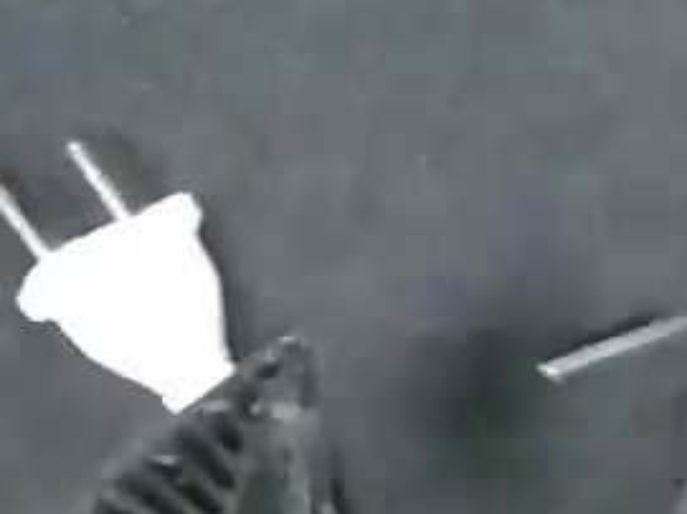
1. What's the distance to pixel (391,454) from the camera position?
Maybe 18 cm.
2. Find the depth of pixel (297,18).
14 cm, roughly.
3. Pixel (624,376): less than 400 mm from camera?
yes
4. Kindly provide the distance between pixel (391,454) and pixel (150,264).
Roughly 5 cm in a straight line.
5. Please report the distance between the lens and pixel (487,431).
17 cm, roughly.
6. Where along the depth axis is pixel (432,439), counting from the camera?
I'd say 18 cm.
